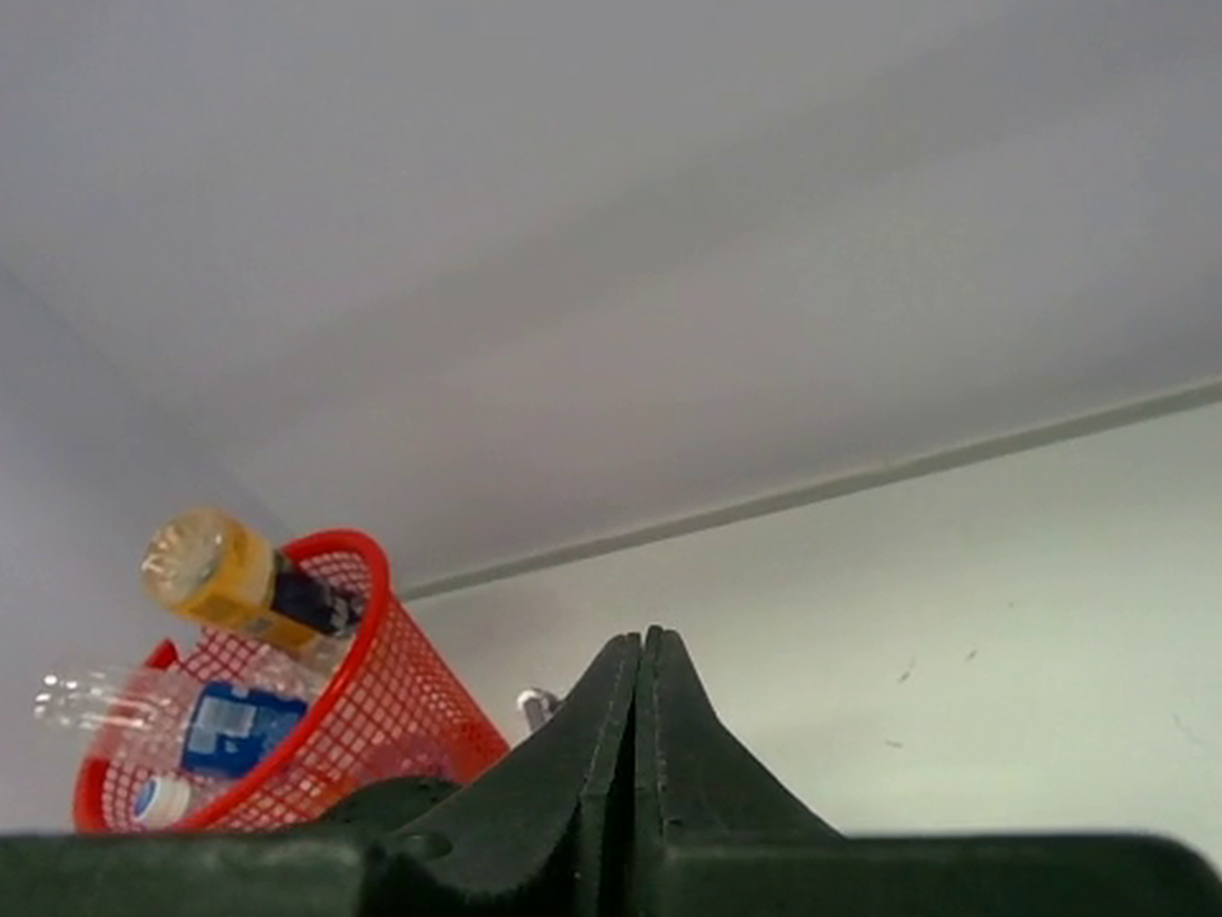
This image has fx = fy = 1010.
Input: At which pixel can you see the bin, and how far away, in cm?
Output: (384, 709), 62.2 cm
